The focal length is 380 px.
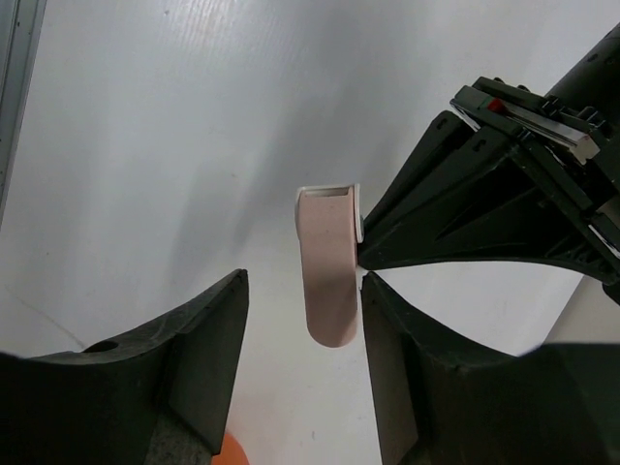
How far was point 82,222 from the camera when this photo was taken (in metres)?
0.27

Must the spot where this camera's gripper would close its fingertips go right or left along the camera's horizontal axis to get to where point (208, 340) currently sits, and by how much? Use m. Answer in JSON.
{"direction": "left", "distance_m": 0.022}

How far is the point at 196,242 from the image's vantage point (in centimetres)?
30.4

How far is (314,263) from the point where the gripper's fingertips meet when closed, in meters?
0.009

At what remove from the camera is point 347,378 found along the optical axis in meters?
0.44

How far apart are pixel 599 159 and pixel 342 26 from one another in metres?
0.22

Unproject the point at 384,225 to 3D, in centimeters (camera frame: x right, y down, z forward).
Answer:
(2.9, -0.2, 17.1)

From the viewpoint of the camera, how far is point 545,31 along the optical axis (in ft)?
1.20

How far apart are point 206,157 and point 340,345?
185 millimetres

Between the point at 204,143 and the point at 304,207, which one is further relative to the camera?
the point at 204,143

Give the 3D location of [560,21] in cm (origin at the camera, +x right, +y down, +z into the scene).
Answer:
(23.7, -20.4, 36.8)

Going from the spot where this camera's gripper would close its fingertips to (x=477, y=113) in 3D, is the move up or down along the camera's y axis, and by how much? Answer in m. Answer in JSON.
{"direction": "up", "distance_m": 0.068}

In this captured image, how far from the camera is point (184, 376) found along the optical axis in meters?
0.08

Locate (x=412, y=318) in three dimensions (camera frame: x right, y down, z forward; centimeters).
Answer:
(2.4, 2.2, 9.5)

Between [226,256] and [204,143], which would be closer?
[204,143]

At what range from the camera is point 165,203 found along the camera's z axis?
283mm

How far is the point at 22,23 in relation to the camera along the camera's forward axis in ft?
0.71

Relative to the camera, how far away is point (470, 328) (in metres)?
0.50

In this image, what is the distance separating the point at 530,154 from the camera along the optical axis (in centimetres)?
13.7

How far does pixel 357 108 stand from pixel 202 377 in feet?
0.89

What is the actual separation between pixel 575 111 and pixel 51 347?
14.28 inches

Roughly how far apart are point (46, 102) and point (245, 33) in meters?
0.13

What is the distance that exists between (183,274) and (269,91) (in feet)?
0.53

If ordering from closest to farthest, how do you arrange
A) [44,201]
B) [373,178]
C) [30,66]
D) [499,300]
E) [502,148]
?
[502,148]
[30,66]
[44,201]
[373,178]
[499,300]

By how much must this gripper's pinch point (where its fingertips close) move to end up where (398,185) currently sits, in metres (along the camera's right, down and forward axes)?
(0.043, -0.040, 0.030)

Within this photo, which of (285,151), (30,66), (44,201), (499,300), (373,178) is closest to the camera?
(30,66)

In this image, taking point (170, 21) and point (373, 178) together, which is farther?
point (373, 178)
